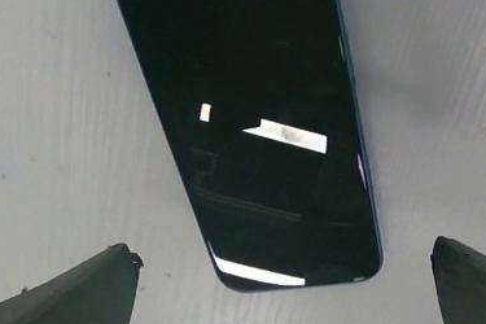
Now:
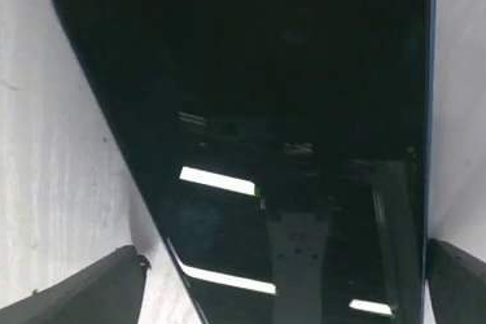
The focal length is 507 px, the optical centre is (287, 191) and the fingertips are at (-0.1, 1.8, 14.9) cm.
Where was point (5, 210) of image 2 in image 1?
[43, 135]
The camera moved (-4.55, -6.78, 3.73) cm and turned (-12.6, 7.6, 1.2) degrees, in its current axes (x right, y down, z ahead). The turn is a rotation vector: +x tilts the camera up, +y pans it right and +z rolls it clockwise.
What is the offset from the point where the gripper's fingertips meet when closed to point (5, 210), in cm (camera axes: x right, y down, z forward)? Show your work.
In image 1: (43, 135)
Lens distortion: small
Corrected for the turn = (43, 135) rotated by (12.6, -7.6, -1.2) degrees = (-65, 14)
Disparity in y = 14 - 210 = -196 px
Pixels from centre = 14 - 191 = -177 px
Depth = (focal length * move down - pixels from centre * move ahead) / disparity = (507 * (-6.78) - (-177) * 3.73) / (-196) = (-3437.46 - (-660.21)) / (-196) = -2777.25 / (-196) = 14.2 cm
Right of the camera = (x - centre x) * depth / focal length = (5 - 287) * 14.2 / 507 = -7.9 cm
Down from the camera = (y - centre y) * depth / focal length = (210 - 191) * 14.2 / 507 = 0.5 cm
Offset = (right, down, depth) - fingertips = (-7.9, 0.5, 14.2) - (-0.1, 1.8, 14.9) = (-7.8, -1.3, -0.7) cm
Between the fingers? no
